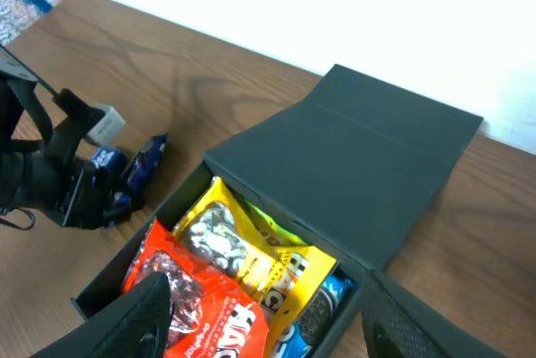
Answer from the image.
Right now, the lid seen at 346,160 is 269 mm from the gripper tips.
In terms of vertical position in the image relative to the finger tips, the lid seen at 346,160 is further up.
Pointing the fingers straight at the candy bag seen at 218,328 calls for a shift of 34 mm to the left and 142 mm down.
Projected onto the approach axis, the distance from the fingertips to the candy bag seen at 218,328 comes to 108 mm.
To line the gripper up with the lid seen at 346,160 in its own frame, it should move 89 mm to the right and 55 mm down.
